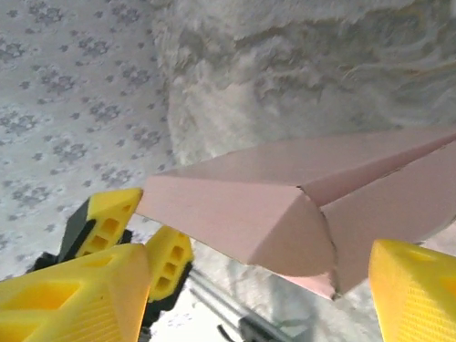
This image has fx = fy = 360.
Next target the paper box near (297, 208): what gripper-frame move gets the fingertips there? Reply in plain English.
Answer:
0.012 m to the right, 0.002 m up and 0.018 m forward from the fingertips.
